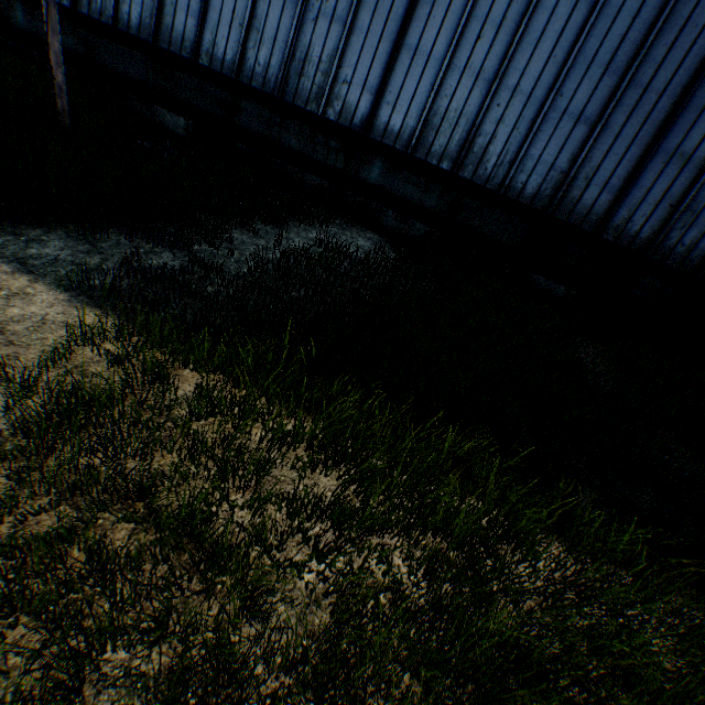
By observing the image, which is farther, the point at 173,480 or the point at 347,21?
the point at 347,21

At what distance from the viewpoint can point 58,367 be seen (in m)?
3.50

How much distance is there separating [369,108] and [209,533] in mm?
11449

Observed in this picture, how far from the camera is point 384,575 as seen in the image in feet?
9.40

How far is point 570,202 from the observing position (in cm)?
982

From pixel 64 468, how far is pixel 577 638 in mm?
4282

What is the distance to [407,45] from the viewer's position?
31.4 ft

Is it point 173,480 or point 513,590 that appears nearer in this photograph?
point 173,480

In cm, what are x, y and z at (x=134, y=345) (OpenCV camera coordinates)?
(-227, -7, 367)

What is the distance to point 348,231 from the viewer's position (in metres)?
9.98

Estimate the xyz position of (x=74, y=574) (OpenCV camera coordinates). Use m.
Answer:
(-1.82, 1.45, 2.31)

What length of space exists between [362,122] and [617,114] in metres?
6.65

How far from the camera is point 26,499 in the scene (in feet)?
8.41

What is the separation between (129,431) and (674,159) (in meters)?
13.1

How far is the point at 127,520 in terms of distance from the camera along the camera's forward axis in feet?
8.48

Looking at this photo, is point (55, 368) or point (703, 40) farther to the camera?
point (703, 40)

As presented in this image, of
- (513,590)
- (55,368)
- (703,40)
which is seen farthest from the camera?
(703,40)

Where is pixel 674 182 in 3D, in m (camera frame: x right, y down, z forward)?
(8.41, -4.44, 9.20)

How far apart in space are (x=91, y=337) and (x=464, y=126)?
10452 mm

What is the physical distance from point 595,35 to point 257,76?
9061 millimetres

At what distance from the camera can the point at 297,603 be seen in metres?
2.52

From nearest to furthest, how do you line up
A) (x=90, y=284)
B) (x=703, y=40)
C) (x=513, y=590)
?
(x=513, y=590) → (x=90, y=284) → (x=703, y=40)

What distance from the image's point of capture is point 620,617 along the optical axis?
3.21 metres
